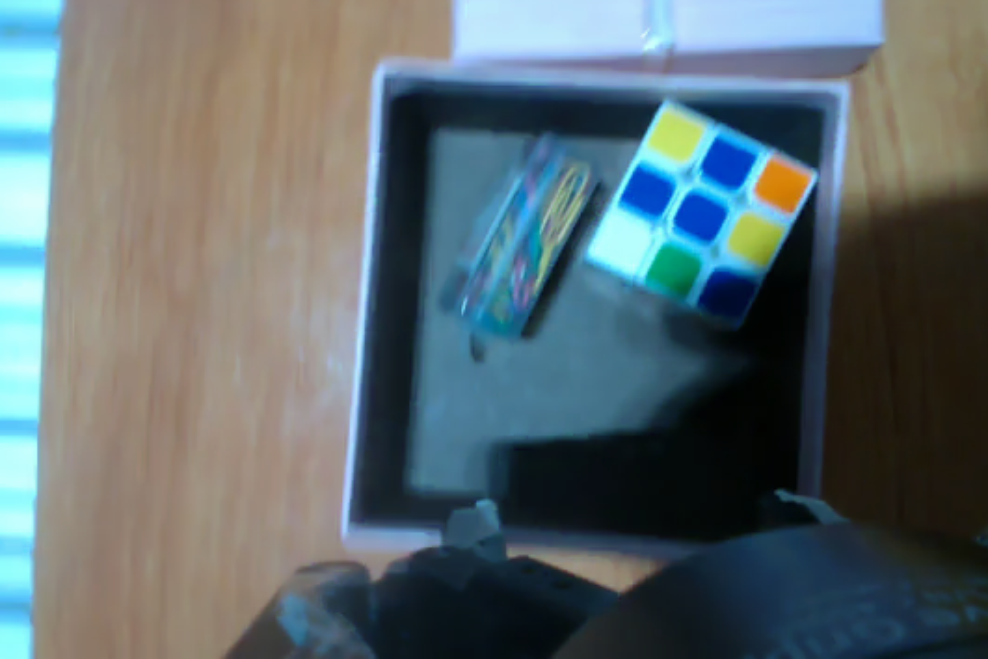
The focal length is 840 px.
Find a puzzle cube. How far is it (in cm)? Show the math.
Pixel: (711, 196)
Endpoints: (662, 293), (741, 134)
Size in pixels = sqrt((741 - 662)^2 + (293 - 134)^2) = 178 px
Actual size: about 5.7 cm
Distance from the camera = focal length * actual size / size in pixels = 840 * 5.7 / 178 = 26.9 cm
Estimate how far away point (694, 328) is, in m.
0.33
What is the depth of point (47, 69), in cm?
34.9
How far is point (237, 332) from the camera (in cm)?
34.2
